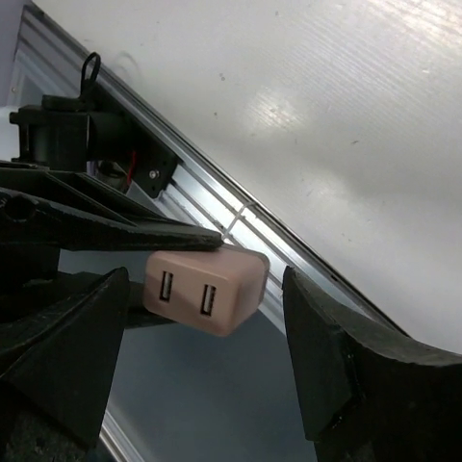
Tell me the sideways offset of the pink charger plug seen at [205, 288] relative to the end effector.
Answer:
right 0.1 cm
